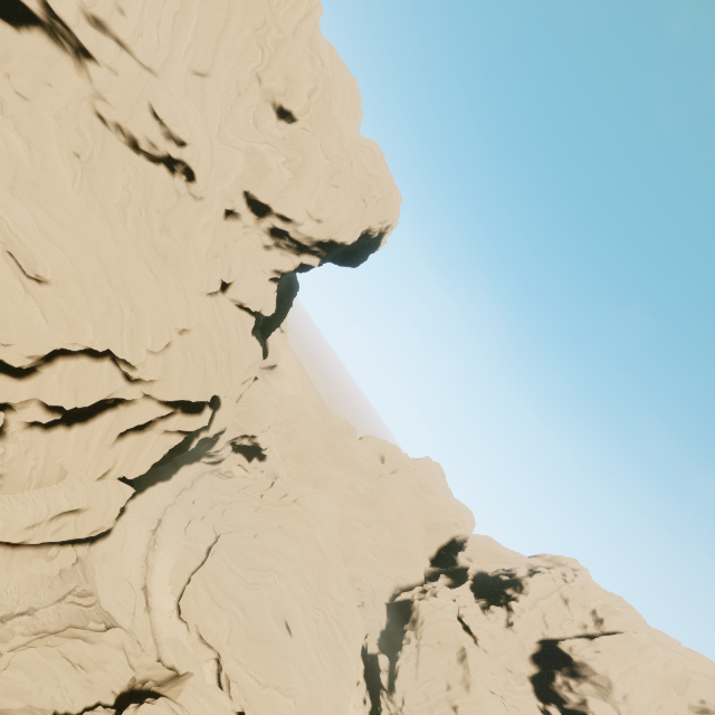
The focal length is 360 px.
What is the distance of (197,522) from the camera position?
1679 inches

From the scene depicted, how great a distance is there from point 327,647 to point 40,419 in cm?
3852

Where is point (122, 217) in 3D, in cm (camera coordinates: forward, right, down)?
(2678, -1762, -1050)

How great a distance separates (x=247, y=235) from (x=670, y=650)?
85901mm

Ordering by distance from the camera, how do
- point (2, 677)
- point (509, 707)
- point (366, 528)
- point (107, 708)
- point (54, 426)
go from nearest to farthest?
point (2, 677), point (107, 708), point (54, 426), point (509, 707), point (366, 528)

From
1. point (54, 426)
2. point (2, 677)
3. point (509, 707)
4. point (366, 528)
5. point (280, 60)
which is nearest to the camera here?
point (2, 677)

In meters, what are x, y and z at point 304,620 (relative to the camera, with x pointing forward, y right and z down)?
(39.72, -5.90, 29.23)

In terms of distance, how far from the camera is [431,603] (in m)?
58.1

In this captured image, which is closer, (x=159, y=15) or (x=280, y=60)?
(x=159, y=15)

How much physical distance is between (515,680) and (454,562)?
83.2ft

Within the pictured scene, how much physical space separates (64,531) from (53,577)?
384 centimetres

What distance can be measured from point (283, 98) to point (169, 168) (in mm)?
12853

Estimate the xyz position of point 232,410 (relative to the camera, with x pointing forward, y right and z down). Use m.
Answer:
(45.84, -15.97, 6.80)

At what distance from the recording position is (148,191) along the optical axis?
91.7 feet

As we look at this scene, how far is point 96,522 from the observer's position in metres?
27.9

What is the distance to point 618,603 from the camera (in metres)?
51.3

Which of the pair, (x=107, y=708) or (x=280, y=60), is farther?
(x=280, y=60)

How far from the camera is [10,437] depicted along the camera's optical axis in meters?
22.2

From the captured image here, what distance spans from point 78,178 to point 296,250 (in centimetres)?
1747

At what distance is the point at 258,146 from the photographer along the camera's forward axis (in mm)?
31094

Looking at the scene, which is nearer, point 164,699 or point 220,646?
point 164,699

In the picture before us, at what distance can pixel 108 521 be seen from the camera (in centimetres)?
2916

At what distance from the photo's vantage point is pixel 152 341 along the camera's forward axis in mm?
25781
